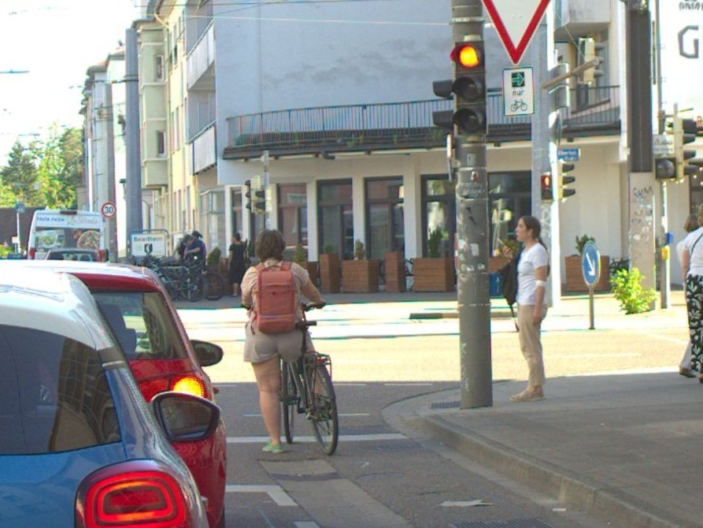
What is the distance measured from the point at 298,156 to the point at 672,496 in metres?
59.1

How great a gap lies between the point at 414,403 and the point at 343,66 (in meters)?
49.1

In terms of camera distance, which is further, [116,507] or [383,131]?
[383,131]

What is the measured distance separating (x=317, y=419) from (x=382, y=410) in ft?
10.8

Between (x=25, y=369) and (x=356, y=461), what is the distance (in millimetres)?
13780

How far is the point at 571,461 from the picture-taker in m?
17.2

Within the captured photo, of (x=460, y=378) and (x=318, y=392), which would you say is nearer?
(x=318, y=392)

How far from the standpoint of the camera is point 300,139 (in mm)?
73939

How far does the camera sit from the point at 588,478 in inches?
635

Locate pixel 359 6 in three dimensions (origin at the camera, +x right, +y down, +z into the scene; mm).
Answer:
(221, -7010, 74106)

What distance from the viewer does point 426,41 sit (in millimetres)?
74365

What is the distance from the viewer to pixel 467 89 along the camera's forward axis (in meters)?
74.6

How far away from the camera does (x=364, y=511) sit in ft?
53.2

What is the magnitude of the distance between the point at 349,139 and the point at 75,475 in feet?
208

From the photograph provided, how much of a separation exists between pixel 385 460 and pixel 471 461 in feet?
2.26

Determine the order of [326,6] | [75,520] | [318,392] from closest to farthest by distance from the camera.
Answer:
[75,520] → [318,392] → [326,6]

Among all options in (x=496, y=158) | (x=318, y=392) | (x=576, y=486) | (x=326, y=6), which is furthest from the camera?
(x=326, y=6)

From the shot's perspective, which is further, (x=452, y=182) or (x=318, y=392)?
(x=452, y=182)

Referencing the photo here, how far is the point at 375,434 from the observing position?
22.0m

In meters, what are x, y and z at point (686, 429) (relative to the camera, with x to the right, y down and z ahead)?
(2.38, 1.16, 19.30)

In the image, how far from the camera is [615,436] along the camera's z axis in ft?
62.4

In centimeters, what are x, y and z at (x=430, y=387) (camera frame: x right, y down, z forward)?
(80, 124, 2741)

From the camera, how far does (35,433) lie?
5776mm
